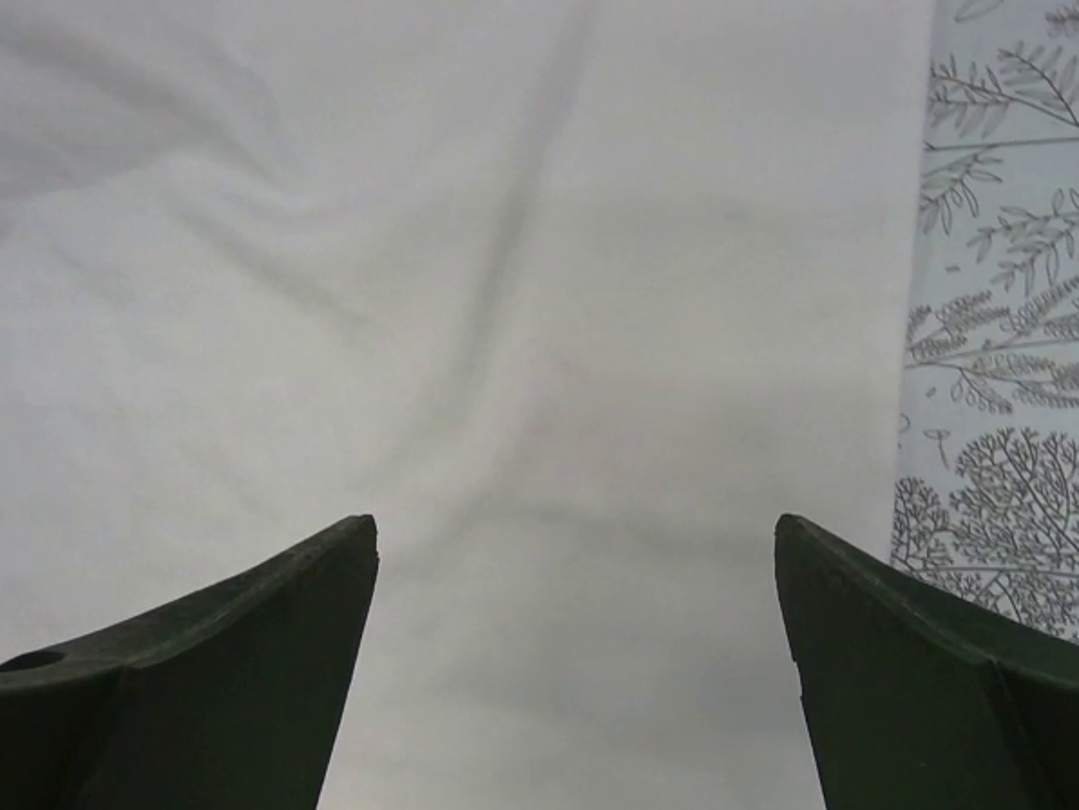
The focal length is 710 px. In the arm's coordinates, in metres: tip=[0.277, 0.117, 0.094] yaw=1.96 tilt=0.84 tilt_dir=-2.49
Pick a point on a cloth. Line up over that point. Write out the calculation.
Cloth: pixel (525, 281)
Going straight down, the gripper lands at: (645, 487)
Offset right in the picture ≈ -0.039 m
Offset up in the picture ≈ 0.065 m
Picture right, in the arm's axes = (cos(yaw), sin(yaw)) = (cos(1.96), sin(1.96)) = (-0.379, 0.925)
Picture up, in the arm's axes = (-sin(yaw), cos(yaw)) = (-0.925, -0.379)
Move = offset right × picture right + offset up × picture up = -0.039 × (-0.379, 0.925) + 0.065 × (-0.925, -0.379) = (-0.045, -0.061) m
Goal = tip + move = (0.277, 0.117) + (-0.045, -0.061) = (0.232, 0.056) m
Length of the move = √((-0.045)² + (-0.061)²) = 0.076 m
Lined up before moving (within 0.02 m)? 0.076 ≥ 0.02, so no
